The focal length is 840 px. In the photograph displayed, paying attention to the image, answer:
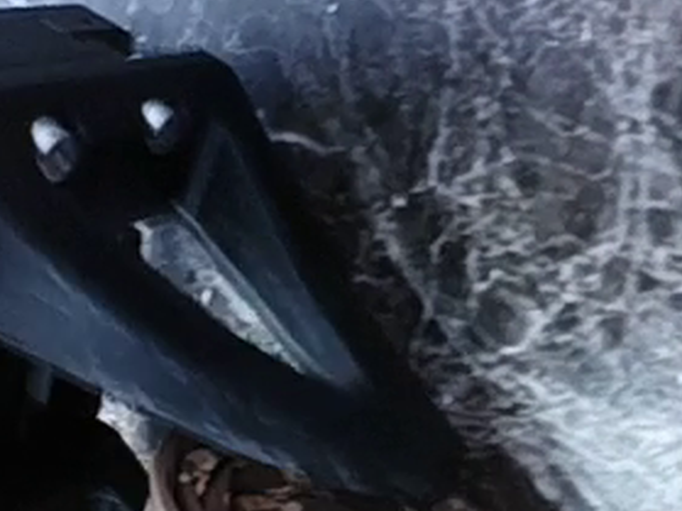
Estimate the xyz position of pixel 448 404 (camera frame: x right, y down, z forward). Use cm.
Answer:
(1.4, 2.0, 10.8)

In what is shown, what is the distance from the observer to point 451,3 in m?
0.10

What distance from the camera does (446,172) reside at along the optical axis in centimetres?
10.6

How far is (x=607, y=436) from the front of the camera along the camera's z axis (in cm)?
8.8

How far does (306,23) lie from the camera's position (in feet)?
0.42

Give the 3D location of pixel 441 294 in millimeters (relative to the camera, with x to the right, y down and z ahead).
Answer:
(13, 5, 108)

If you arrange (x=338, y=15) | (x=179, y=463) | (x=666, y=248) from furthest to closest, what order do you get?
(x=338, y=15) → (x=179, y=463) → (x=666, y=248)

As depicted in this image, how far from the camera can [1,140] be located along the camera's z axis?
0.10 m

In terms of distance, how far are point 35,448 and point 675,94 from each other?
0.14m

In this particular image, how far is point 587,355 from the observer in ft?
0.29

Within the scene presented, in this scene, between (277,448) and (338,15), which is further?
(338,15)

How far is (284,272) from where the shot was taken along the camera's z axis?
0.12 metres

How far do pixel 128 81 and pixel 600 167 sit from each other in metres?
0.07

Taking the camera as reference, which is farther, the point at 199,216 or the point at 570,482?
the point at 199,216

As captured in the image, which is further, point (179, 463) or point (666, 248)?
point (179, 463)

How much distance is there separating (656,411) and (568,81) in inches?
1.47

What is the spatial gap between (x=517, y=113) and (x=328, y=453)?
45mm

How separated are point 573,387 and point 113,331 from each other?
52mm

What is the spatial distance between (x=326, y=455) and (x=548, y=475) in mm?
26

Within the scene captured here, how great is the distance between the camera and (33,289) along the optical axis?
0.09 m

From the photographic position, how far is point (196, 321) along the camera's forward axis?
9.8 centimetres

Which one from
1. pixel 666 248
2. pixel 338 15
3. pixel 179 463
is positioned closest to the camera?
pixel 666 248

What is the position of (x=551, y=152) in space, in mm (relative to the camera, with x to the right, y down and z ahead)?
(24, -12, 92)
